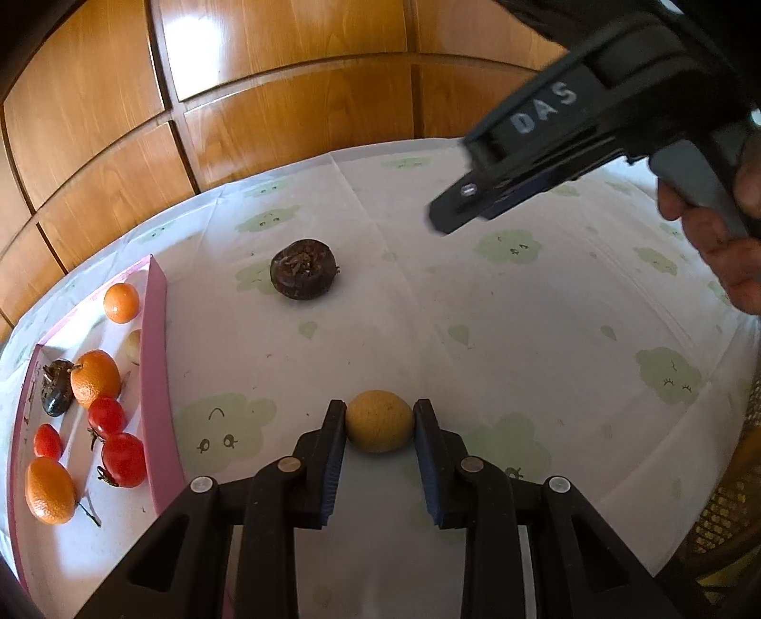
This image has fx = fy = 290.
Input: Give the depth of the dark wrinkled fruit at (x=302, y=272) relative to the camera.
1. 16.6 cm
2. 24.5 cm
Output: 1.
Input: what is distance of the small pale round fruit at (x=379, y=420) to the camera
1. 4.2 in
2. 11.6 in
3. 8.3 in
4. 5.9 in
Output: 1.
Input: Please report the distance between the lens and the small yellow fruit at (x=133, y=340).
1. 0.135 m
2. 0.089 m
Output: 1.
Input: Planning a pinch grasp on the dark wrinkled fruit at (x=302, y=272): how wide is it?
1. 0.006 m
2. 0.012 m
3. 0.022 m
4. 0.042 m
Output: 4.
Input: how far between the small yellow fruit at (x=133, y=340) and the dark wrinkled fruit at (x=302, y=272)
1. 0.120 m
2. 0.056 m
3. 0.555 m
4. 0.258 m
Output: 1.
